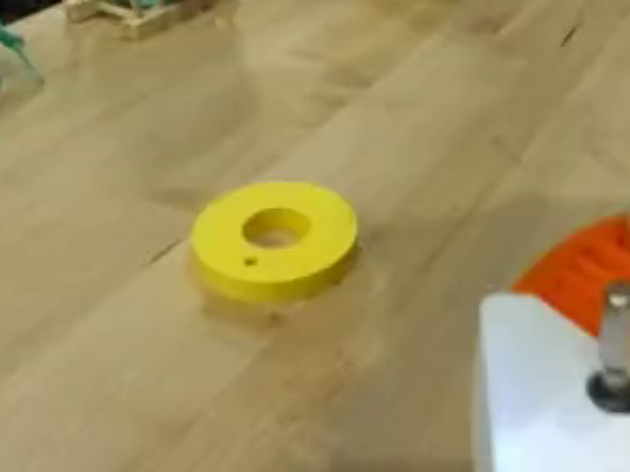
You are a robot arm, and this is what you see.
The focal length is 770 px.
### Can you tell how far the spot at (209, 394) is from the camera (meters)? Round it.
The spot at (209, 394) sits about 0.37 m away.

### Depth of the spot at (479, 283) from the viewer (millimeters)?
I'd say 412 mm.

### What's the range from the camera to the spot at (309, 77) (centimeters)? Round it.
It's 60 cm away.

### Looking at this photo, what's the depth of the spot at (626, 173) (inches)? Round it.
Around 19 in.

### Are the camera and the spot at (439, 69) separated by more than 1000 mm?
no

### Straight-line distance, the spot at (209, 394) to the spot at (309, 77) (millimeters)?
approx 309 mm

